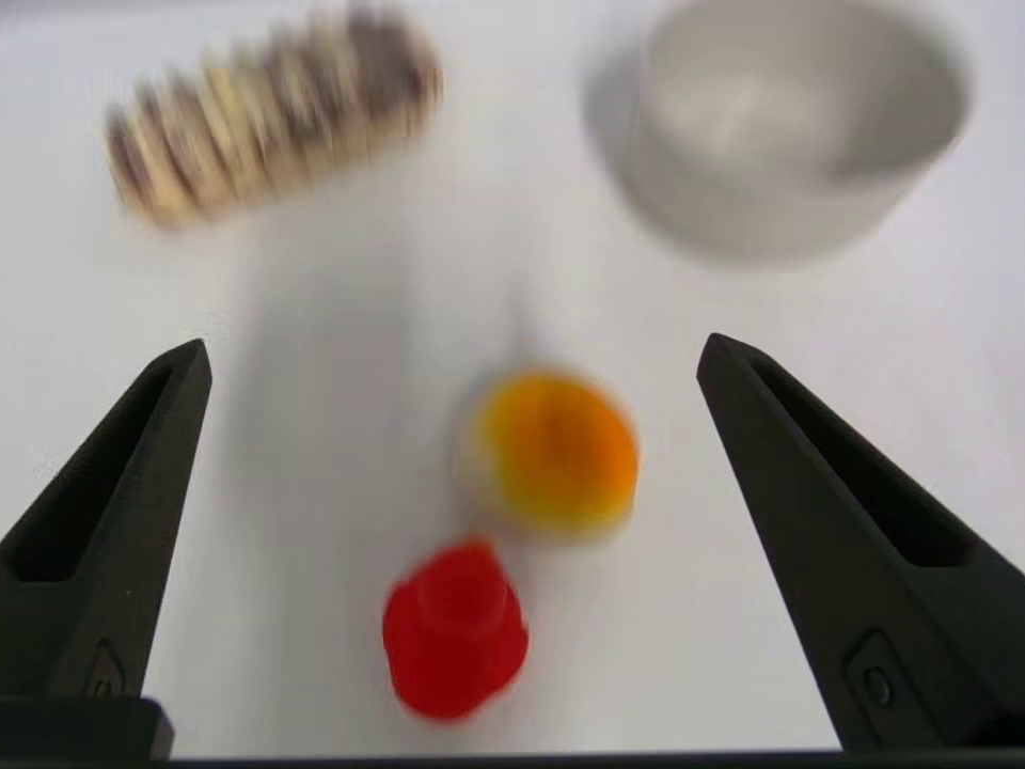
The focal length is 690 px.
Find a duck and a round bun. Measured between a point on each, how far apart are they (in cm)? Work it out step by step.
Duck: pixel (454, 630), depth ≈ 19.8 cm
Round bun: pixel (554, 454), depth ≈ 21.6 cm
Gap in the image plane ≈ 5.9 cm
Depth gap = 21.6 − 19.8 = 1.8 cm
Total distance = √(gap in the image plane² + depth gap²) = √(5.9² + 1.8²) = 6.2 cm
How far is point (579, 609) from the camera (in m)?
0.231
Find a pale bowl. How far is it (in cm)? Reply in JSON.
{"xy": [795, 128], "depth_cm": 30.5}
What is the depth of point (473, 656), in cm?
20.0
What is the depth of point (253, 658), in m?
0.231
